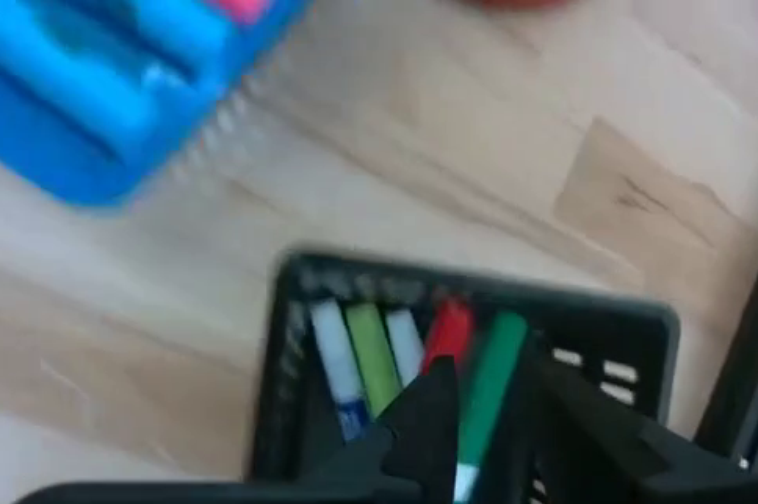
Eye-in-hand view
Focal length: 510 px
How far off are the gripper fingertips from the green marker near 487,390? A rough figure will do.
44mm
